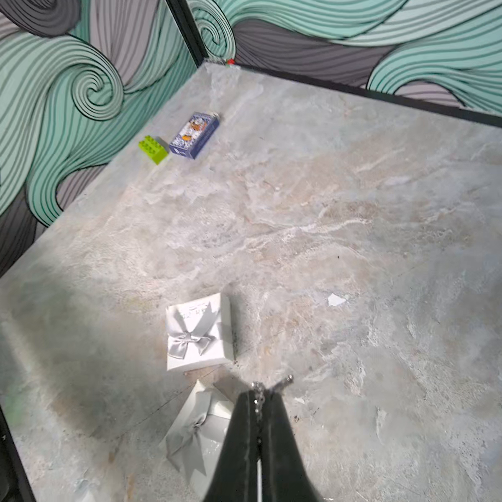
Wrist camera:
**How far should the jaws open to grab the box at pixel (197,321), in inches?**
Approx. 3.1 in

